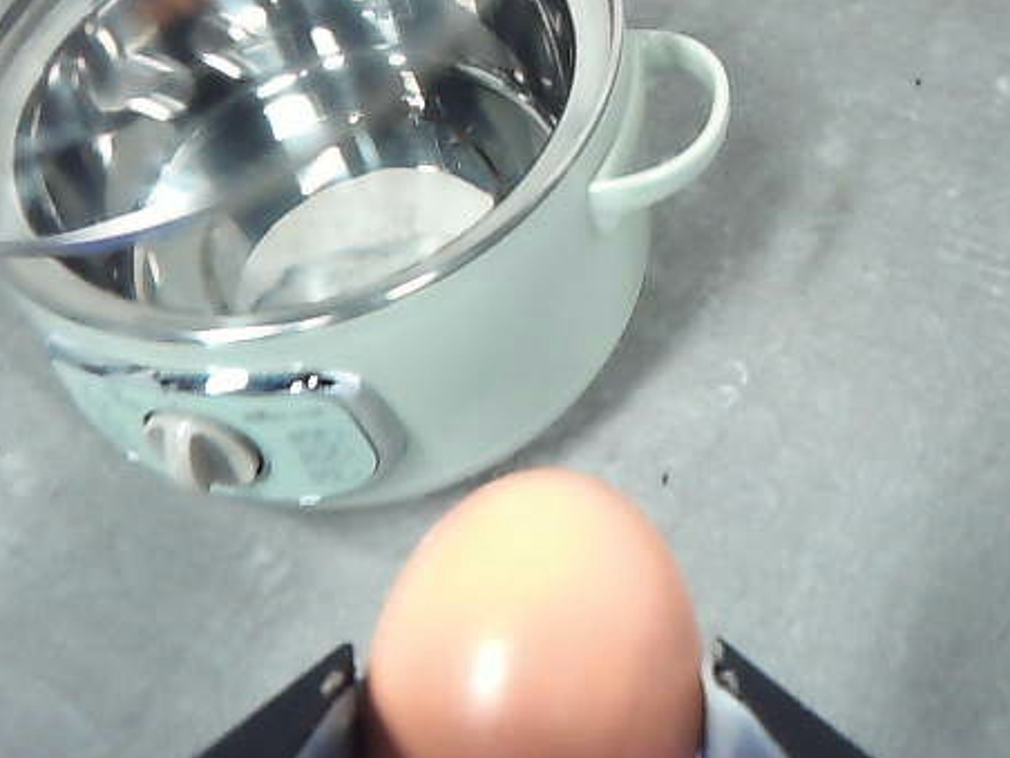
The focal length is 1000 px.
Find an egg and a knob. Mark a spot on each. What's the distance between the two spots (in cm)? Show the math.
Egg: pixel (537, 651), depth ~ 10.8 cm
Knob: pixel (204, 455), depth ~ 33.8 cm
Gap across the image ~ 11.3 cm
Depth gap = 33.8 - 10.8 = 23.0 cm
Straight-line distance = sqrt(gap across the image**2 + depth gap**2) = sqrt(11.3**2 + 23.0**2) = 25.6 cm
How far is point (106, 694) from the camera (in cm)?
39.8
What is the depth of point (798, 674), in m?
0.366
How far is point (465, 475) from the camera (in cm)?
39.0
